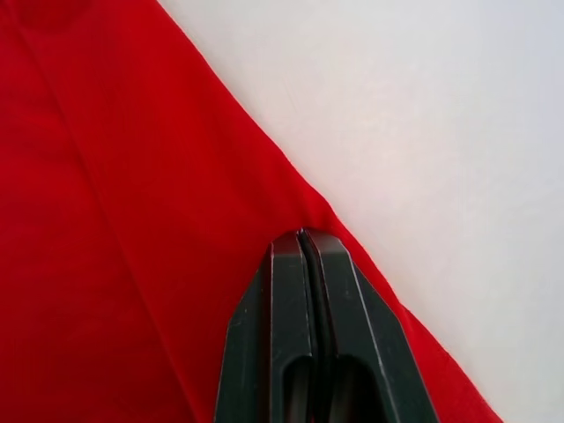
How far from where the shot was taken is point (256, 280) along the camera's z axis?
0.232 ft

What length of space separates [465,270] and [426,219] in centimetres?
1.7

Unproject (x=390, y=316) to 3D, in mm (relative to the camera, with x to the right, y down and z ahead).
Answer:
(19, 19, 61)

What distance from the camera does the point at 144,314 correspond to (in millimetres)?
90

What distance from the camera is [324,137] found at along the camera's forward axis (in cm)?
11.1

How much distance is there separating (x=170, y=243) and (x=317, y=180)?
0.047 meters

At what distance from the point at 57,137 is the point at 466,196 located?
129mm

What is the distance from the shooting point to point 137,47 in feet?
0.384

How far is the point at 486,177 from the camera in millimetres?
104

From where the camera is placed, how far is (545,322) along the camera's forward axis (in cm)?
9.0

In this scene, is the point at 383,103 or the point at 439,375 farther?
the point at 383,103

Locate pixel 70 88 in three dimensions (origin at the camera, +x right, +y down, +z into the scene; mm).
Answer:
(-71, -40, 114)

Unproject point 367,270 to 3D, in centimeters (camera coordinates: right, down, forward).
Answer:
(2.4, 1.7, 9.6)

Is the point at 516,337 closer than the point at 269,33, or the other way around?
the point at 516,337

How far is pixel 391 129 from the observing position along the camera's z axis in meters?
0.111

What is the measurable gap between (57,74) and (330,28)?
97 mm

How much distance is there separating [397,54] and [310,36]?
0.032 metres

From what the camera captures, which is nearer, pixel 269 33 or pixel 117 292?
pixel 117 292

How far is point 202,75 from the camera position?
4.49 inches

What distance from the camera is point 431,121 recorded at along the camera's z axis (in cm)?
11.2

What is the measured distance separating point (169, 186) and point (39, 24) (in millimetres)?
82
